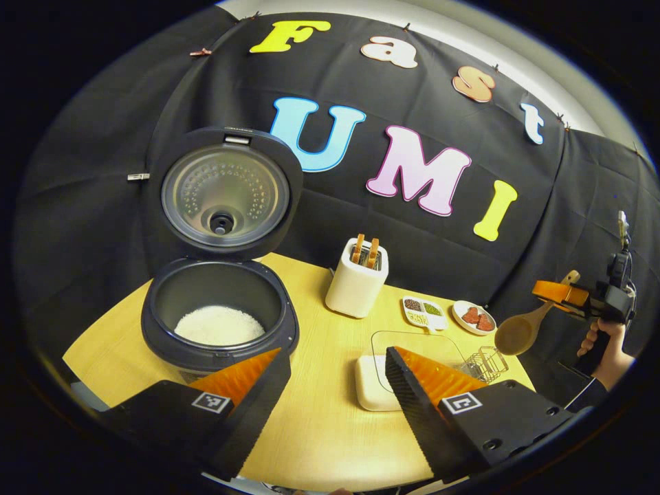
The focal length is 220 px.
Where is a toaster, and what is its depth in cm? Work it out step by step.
Pixel: (357, 278)
Edges: (335, 270), (381, 287)
Span in pixels = sqrt((381 - 335)^2 + (287 - 270)^2) = 49 px
Actual span: about 12.5 cm
Distance from the camera = focal length * actual span / span in pixels = 220 * 12.5 / 49 = 56.1 cm
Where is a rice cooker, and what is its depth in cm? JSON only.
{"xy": [218, 313], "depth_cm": 36.6}
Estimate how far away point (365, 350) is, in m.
0.468
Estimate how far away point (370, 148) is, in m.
0.691
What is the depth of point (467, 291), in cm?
90.8
